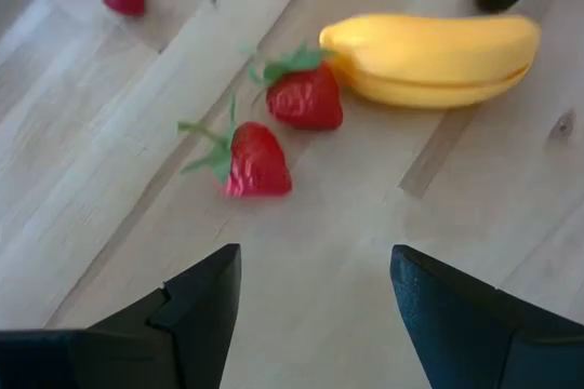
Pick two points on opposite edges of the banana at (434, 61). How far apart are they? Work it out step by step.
Actual span ~ 8.5 cm
Endpoints: (330, 60), (531, 62)
Span in pixels = sqrt((531 - 330)**2 + (62 - 60)**2) = 201 px
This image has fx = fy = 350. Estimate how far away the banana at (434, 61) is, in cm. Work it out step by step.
Depth = focal length * actual span / span in pixels = 350 * 8.5 / 201 = 14.8 cm
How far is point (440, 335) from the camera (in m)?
0.079
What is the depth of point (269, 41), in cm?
17.3
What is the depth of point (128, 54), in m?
0.175
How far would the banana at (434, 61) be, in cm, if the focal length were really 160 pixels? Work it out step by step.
Depth = focal length * actual span / span in pixels = 160 * 8.5 / 201 = 6.8 cm
